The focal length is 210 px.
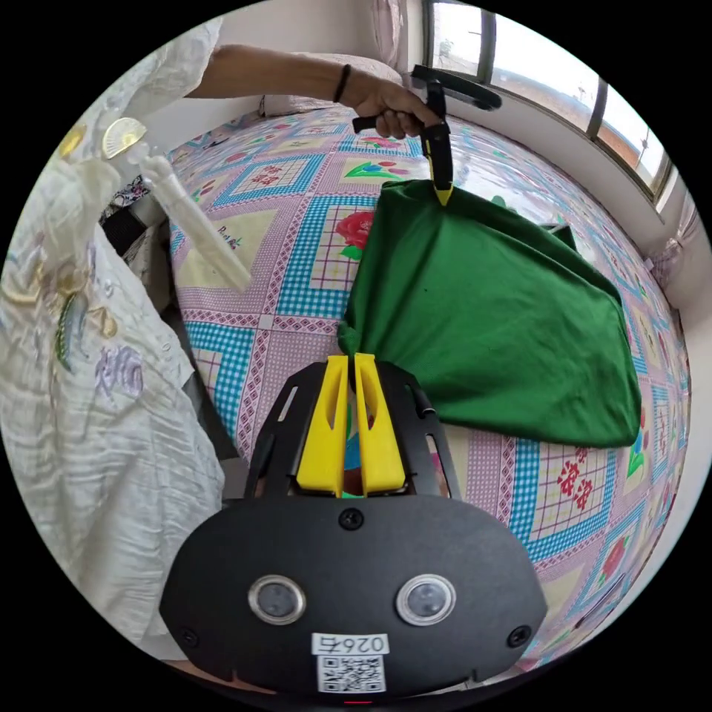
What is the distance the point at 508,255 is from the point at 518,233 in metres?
0.07

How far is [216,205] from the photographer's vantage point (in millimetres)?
399

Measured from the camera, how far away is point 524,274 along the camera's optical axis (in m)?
0.27

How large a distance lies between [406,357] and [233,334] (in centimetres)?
24.7

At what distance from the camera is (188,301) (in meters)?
0.30

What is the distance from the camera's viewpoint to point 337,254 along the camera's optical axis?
301 mm

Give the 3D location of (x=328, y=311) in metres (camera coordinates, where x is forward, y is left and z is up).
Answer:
(0.273, 0.039, 0.065)

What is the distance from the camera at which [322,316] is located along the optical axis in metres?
0.27

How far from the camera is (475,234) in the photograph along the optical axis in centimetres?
29.4

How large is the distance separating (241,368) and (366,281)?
0.21m

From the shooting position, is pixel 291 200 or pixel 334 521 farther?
pixel 291 200

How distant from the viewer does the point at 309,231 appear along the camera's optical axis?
1.061 ft

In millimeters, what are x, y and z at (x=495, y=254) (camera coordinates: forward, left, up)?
(282, -238, 182)

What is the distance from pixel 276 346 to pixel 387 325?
0.15 metres

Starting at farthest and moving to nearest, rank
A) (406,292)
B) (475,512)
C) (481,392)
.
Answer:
1. (406,292)
2. (481,392)
3. (475,512)

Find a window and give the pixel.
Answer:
[563,89]

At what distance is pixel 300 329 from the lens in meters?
0.27

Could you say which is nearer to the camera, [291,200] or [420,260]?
[420,260]
